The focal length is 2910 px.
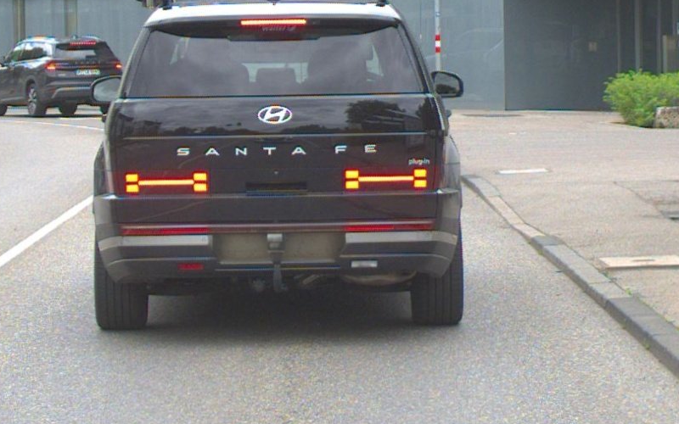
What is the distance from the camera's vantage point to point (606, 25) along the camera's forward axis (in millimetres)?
55270

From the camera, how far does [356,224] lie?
13.6 metres

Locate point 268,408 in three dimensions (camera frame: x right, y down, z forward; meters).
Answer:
(-0.29, 0.81, 12.09)

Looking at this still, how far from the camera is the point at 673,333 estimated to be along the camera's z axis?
45.8 ft

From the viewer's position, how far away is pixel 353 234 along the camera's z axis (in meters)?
13.7

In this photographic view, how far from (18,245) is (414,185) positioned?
8317 millimetres

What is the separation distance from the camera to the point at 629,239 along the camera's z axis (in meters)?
20.1

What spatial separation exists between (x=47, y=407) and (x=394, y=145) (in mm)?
2572

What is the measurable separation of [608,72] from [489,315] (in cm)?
4107

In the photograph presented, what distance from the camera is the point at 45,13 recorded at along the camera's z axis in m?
79.5

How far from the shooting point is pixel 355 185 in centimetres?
1374

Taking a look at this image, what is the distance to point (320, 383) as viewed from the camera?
12.8m

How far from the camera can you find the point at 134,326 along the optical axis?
14.5 m

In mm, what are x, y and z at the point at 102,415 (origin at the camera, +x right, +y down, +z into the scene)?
(-969, 827, 11874)

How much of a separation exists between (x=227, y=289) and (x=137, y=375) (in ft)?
3.44

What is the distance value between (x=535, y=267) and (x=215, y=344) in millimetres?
4743

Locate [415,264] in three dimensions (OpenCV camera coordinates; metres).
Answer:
(0.36, 0.24, 13.75)
